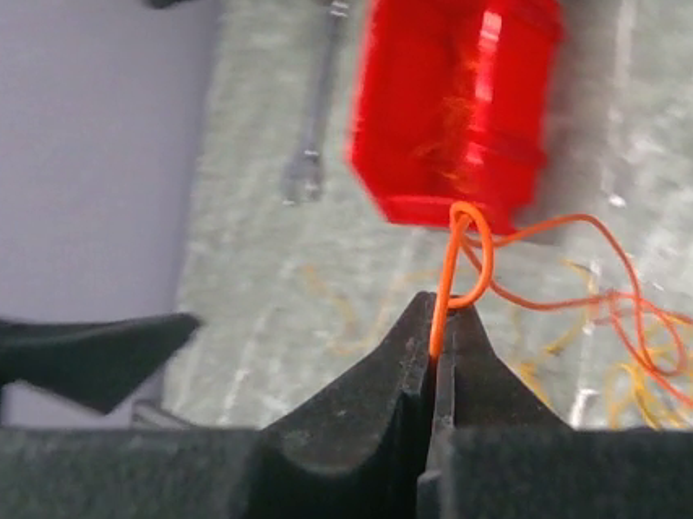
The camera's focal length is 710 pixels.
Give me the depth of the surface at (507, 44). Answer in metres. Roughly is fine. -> 0.42 m.
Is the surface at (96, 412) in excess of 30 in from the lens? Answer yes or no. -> No.
